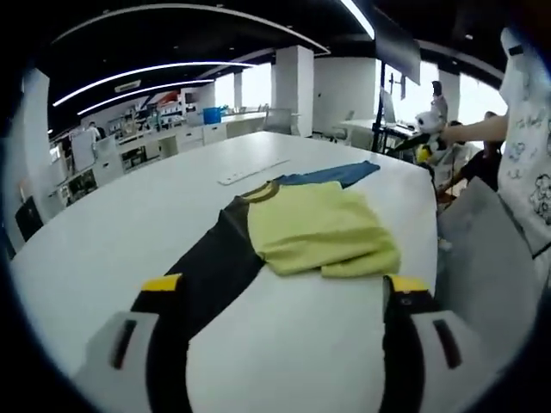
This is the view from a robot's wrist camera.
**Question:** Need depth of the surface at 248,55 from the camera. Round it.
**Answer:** 4.2 m or so.

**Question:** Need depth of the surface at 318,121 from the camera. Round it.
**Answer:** 5.2 m or so.

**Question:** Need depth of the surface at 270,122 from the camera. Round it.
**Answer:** 3.0 m or so.

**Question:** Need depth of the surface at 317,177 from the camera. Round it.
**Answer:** 0.6 m or so.

